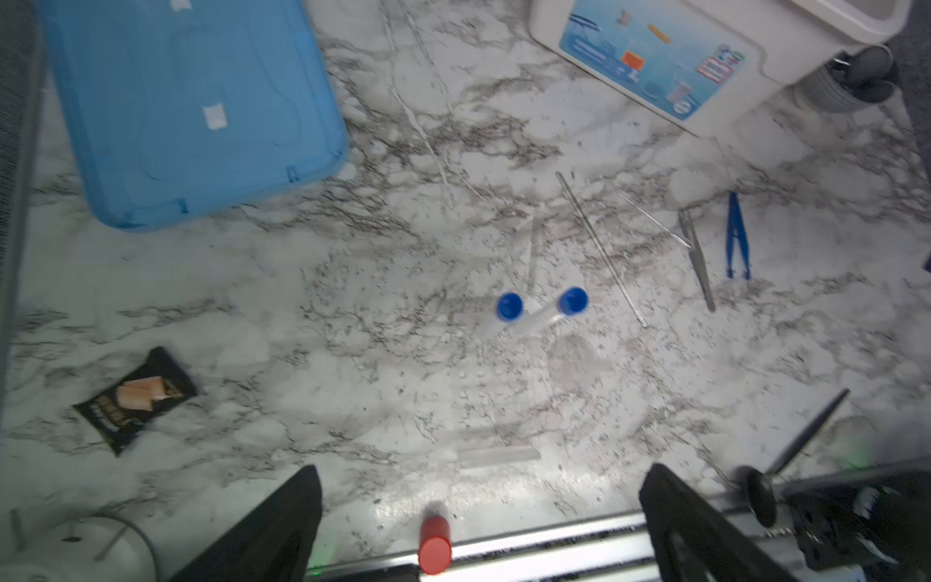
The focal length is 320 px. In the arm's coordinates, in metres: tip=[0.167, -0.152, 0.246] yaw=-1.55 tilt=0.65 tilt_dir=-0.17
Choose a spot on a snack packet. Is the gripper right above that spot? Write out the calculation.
Snack packet: pixel (134, 398)
Where the gripper would land: (441, 394)
Gap right in the picture ~ -0.262 m
Gap up in the picture ~ 0.005 m
Picture right, in the arm's axes = (cos(yaw), sin(yaw)) = (cos(-1.55), sin(-1.55)) = (0.021, -1.000)
Picture up, in the arm's axes = (-sin(yaw), cos(yaw)) = (1.000, 0.021)
Move = gap right * picture right + gap up * picture up = -0.262 * (0.021, -1.000) + 0.005 * (1.000, 0.021) = (-0.001, 0.262) m
New position = tip + move = (0.167, -0.152) + (-0.001, 0.262) = (0.166, 0.110) m
Length of the move = sqrt((-0.001)**2 + 0.262**2) = 0.262 m
Lined up (within 0.02 m)? 0.262 >= 0.02, so no
